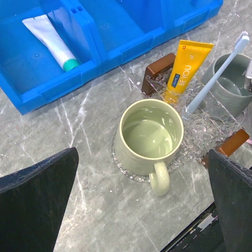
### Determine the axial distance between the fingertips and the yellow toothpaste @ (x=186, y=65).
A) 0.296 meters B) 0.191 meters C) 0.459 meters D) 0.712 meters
B

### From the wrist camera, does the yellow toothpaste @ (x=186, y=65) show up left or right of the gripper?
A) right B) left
A

